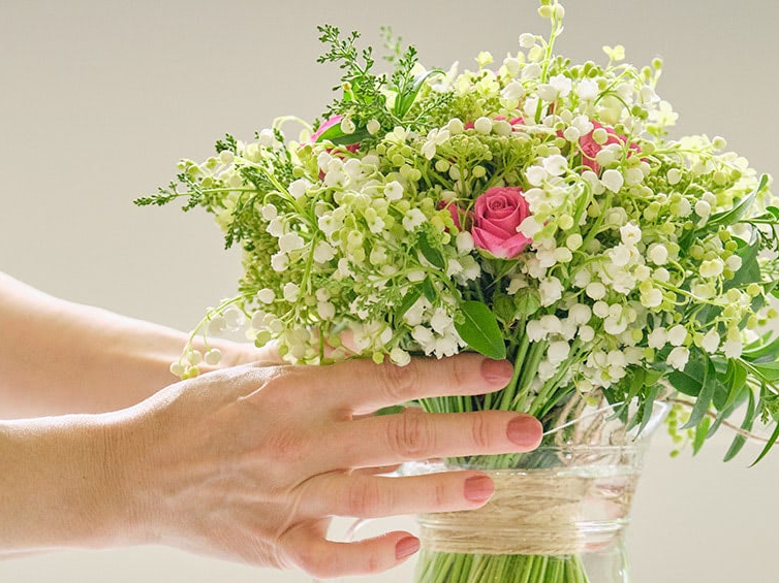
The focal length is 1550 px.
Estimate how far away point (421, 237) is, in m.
0.64
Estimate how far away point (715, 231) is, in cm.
67.1
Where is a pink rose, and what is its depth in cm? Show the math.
Pixel: (500, 222)
Endpoints: (499, 257), (502, 186)
Size in the image = sqrt((502 - 499)^2 + (257 - 186)^2) = 71 px
Physical size ≈ 2.9 cm
Depth = focal length * physical size / size in the image = 1550 * 2.9 / 71 = 63.3 cm
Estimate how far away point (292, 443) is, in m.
0.71
